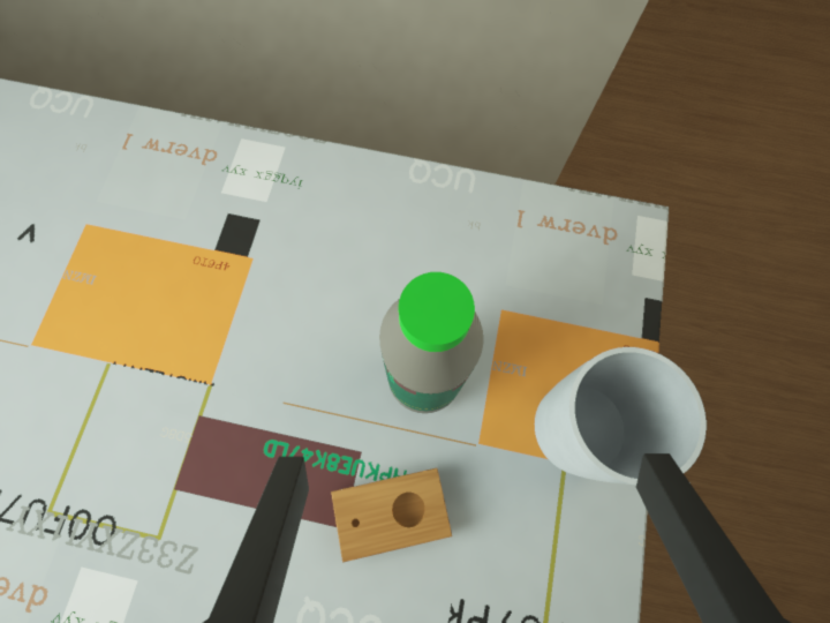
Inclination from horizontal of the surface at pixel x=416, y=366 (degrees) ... 68
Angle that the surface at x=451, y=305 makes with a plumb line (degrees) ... 90
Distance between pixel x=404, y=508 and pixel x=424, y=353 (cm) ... 14.3
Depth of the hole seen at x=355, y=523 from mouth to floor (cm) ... 0.4
